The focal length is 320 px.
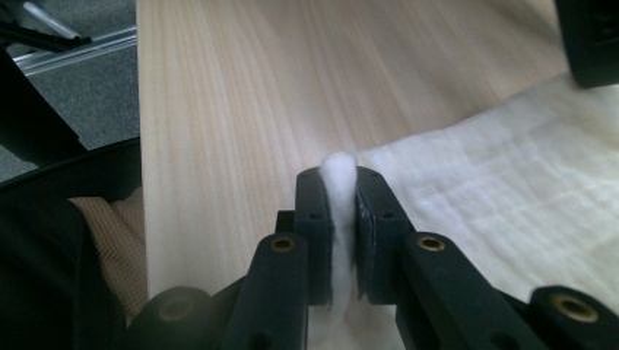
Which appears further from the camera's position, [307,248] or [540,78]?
[540,78]

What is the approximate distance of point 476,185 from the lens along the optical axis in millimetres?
115

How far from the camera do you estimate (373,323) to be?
9.3 cm

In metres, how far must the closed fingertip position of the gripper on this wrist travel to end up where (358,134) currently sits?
0.03

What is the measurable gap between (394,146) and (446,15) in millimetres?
78

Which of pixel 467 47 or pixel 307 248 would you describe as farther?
pixel 467 47

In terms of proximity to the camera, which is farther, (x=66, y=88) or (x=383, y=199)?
(x=66, y=88)

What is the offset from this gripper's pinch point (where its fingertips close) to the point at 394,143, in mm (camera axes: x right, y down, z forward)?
(25, -19, 13)

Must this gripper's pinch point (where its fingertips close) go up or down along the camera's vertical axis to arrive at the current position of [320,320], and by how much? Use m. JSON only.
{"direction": "down", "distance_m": 0.032}

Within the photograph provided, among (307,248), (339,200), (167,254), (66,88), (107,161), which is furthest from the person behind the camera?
(66,88)

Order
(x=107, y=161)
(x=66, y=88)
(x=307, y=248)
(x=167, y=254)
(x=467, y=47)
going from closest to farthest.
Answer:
(x=307, y=248), (x=167, y=254), (x=467, y=47), (x=107, y=161), (x=66, y=88)

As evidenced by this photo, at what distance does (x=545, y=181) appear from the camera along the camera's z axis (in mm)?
114

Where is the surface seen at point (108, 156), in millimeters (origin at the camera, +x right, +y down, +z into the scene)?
(-202, -18, 318)

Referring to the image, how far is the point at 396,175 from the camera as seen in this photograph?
0.392 feet

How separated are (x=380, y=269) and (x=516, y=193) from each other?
2.76 inches

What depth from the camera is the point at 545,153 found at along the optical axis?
0.12 metres

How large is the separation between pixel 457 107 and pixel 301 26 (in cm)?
8.4

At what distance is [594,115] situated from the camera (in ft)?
0.40

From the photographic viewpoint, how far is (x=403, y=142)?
0.411 ft

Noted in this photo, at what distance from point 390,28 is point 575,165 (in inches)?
3.78

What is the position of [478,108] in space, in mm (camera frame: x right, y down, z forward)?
(69, -27, 129)

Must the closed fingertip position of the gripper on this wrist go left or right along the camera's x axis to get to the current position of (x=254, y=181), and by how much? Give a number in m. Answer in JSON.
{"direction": "left", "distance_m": 0.030}

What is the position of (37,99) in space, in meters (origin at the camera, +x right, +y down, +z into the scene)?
(-0.264, -0.073, 0.305)

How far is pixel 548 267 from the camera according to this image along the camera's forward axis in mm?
102

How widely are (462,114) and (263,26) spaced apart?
10.3 centimetres

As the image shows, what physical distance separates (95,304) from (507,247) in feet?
0.66

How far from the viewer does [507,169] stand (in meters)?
0.12
